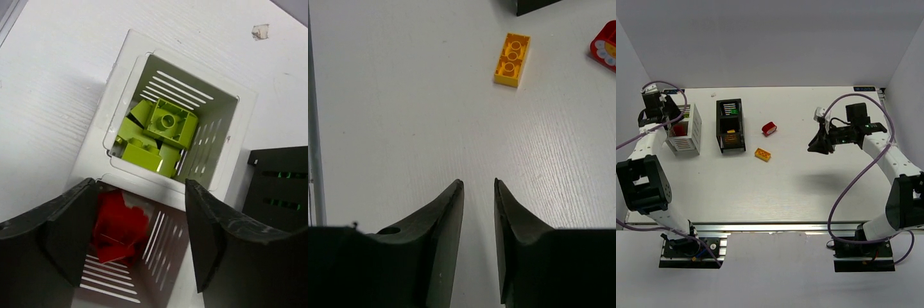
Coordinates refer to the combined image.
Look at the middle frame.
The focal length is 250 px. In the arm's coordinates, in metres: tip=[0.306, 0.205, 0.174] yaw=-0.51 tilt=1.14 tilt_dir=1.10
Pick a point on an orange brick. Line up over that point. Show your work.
Orange brick: at (512, 59)
Going straight down, the gripper lands at: (494, 204)
Error right in the image ~ 0.024 m
Error up in the image ~ 0.188 m
Image right, in the arm's axes = (cos(yaw), sin(yaw)) = (cos(-0.51), sin(-0.51)) = (0.873, -0.488)
Image up, in the arm's axes = (-sin(yaw), cos(yaw)) = (0.488, 0.873)
Move = error right * image right + error up * image up = 0.024 * (0.873, -0.488) + 0.188 * (0.488, 0.873) = (0.113, 0.152) m
New position = tip + move = (0.306, 0.205) + (0.113, 0.152) = (0.419, 0.357) m
Length of the move = sqrt(0.113**2 + 0.152**2) = 0.189 m
Already lined up (within 0.02 m)? 0.189 >= 0.02, so no
